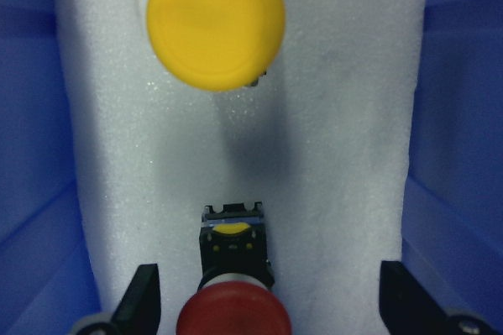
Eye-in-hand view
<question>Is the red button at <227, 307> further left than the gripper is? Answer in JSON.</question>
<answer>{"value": true}</answer>
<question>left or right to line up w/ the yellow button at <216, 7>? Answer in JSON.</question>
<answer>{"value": "left"}</answer>
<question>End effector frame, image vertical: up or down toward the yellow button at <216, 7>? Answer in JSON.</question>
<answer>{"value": "up"}</answer>
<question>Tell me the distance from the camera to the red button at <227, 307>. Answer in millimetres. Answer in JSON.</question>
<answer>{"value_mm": 125}</answer>
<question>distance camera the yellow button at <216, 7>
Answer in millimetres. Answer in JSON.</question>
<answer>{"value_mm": 105}</answer>
